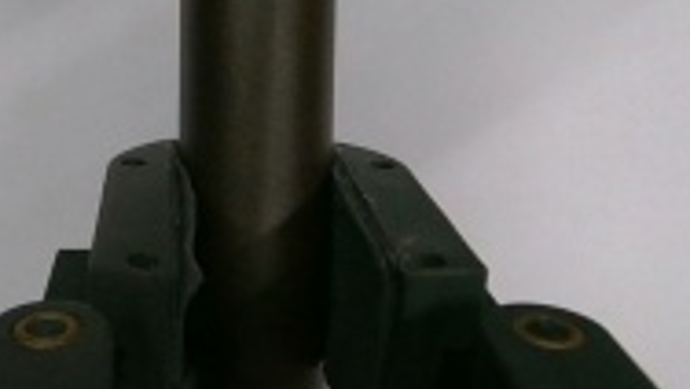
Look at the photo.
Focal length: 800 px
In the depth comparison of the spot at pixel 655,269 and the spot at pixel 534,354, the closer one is the spot at pixel 534,354.
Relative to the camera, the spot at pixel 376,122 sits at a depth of 19.4 centimetres.
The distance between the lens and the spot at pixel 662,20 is 21.4 centimetres.
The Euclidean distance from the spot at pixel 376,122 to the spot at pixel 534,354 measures 12.3 centimetres.
